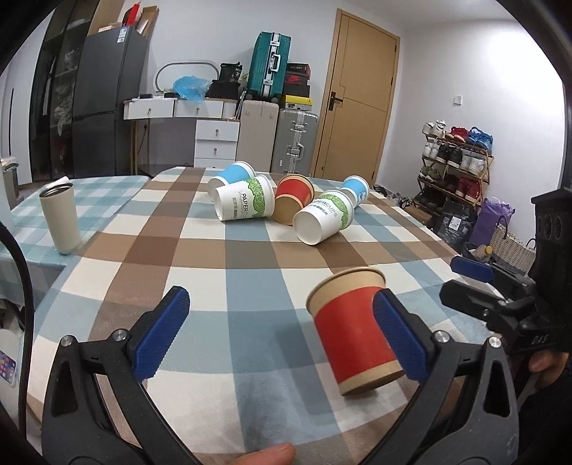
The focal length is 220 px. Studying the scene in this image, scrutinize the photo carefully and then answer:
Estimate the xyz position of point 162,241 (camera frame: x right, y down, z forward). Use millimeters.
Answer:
(-189, 22, 313)

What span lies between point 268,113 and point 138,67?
1.619 meters

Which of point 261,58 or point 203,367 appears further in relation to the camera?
point 261,58

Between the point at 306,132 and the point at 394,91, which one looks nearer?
the point at 306,132

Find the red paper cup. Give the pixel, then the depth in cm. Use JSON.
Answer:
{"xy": [352, 331], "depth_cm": 14.4}

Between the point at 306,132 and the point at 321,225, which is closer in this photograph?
the point at 321,225

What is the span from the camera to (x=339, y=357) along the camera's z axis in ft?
0.462

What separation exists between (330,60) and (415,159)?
169.9 cm

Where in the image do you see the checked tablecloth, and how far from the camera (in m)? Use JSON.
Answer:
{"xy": [229, 258], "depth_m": 0.302}

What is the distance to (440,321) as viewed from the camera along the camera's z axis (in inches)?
8.89

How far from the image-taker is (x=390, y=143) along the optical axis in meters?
2.862

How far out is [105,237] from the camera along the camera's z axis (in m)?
0.292

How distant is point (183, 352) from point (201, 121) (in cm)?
185.6

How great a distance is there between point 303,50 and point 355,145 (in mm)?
1445

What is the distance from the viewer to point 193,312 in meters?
0.206

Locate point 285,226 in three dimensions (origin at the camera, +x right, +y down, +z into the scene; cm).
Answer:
(0.7, -0.2, 41.2)

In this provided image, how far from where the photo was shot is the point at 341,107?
2.468 metres

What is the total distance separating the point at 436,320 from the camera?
22.7cm

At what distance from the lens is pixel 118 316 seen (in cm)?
18.0
